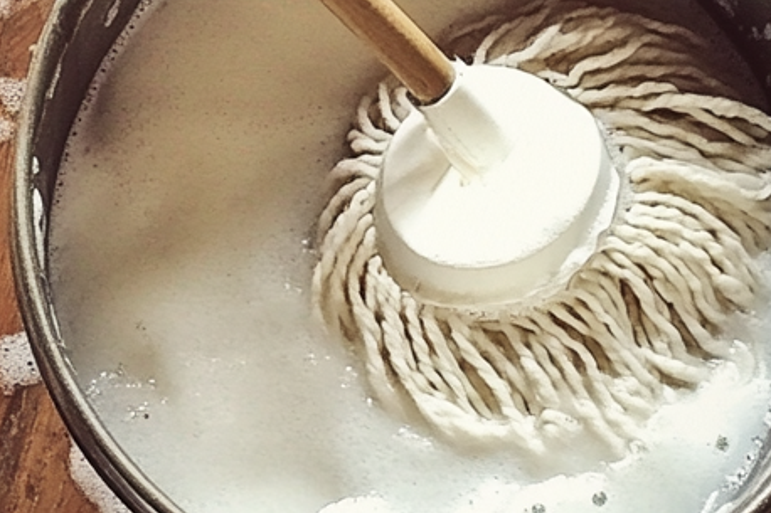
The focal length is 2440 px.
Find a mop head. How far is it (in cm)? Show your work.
Pixel: (620, 286)
Opposite edges: (389, 404), (738, 100)
Apparent size = √((738 − 389)² + (404 − 100)²) = 463 px
Actual size ≈ 17.0 cm
Distance from the camera = focal length × actual size / apparent size = 2440 × 17.0 / 463 = 89.6 cm
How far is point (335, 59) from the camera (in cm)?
94.9
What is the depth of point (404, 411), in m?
0.907
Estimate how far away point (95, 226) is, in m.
0.941
